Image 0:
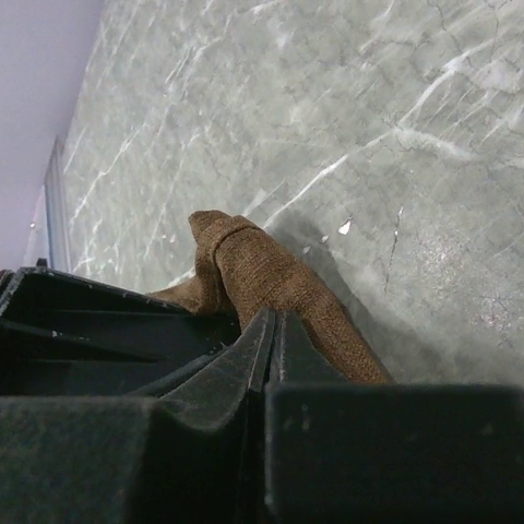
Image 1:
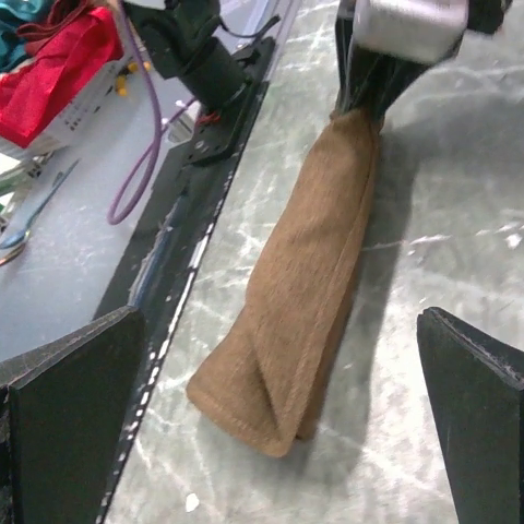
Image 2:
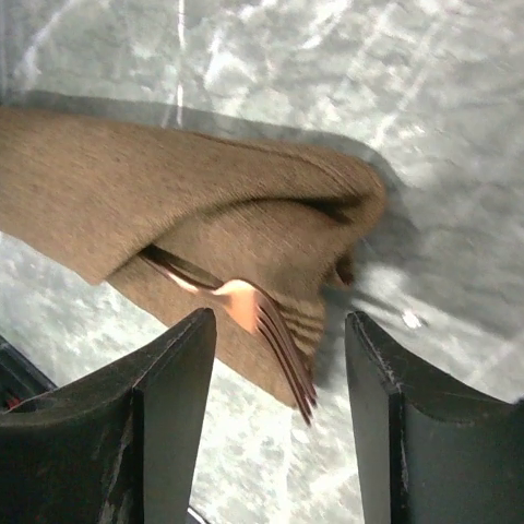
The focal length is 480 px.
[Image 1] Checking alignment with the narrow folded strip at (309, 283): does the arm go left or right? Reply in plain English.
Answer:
For the narrow folded strip at (309, 283), it's right.
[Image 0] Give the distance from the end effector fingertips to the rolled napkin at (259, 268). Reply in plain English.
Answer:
Around 19 mm, I'd say.
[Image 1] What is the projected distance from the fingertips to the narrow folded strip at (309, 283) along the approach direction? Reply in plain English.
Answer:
About 86 mm along the axis.
